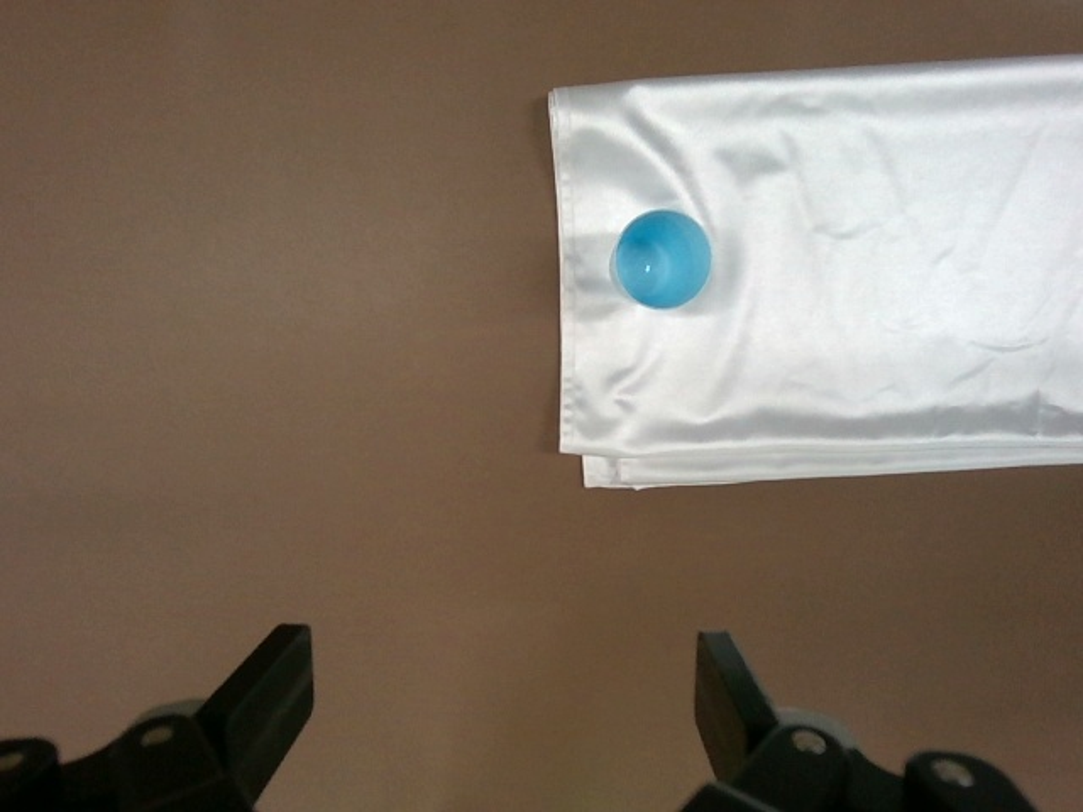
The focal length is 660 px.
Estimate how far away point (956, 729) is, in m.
0.644
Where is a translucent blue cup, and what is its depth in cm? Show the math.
Position in the image: (664, 249)
Edges: (661, 210), (661, 308)
Size in pixels = 308 - 210 = 98 px
True size ≈ 7.3 cm
Depth = focal length × true size / size in pixels = 660 × 7.3 / 98 = 49.2 cm
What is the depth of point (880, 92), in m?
0.551
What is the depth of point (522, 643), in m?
0.633
